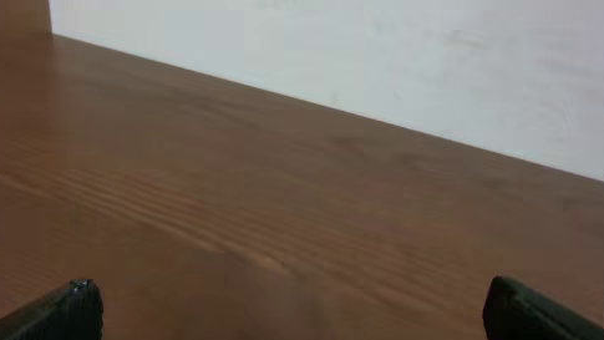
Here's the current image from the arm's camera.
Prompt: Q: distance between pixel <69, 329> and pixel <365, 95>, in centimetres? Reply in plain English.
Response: A straight line from pixel <69, 329> to pixel <365, 95> would be 55.6 cm long.

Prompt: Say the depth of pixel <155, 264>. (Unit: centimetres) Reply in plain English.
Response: The camera sees pixel <155, 264> at a depth of 31.0 cm.

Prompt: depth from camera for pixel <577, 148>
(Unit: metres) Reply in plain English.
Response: The camera sees pixel <577, 148> at a depth of 0.576 m.

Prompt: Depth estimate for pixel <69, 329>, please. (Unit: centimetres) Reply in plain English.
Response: From the viewpoint of this photo, pixel <69, 329> is 8.1 cm away.

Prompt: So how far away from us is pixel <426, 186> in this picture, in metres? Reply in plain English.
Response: The camera sees pixel <426, 186> at a depth of 0.486 m.

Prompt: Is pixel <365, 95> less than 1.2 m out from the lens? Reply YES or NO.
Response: YES

